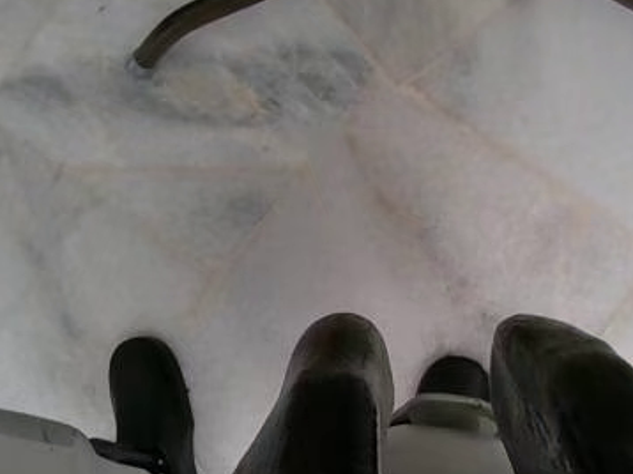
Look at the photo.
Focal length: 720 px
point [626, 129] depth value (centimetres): 63
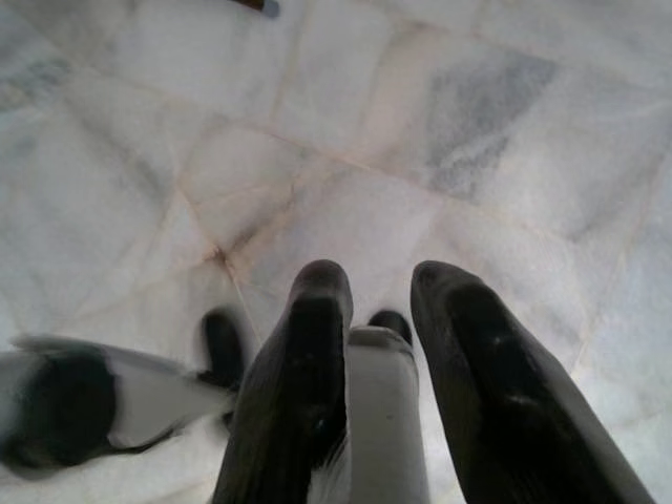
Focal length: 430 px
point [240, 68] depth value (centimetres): 74
